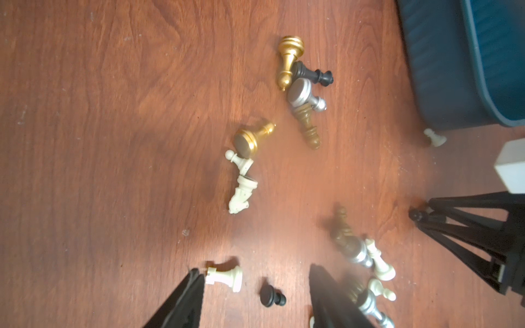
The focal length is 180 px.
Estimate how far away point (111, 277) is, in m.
0.133
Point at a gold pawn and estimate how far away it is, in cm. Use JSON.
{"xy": [303, 112], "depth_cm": 17.9}
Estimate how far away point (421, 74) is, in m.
0.229
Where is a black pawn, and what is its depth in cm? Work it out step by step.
Pixel: (272, 297)
Endpoints: (260, 290), (280, 305)
Apparent size = √((280 − 260)² + (305 − 290)²) = 25 px
Physical size ≈ 2.2 cm
Distance = focal length × physical size / apparent size = 180 × 2.2 / 25 = 15.8 cm
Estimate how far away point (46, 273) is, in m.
0.123
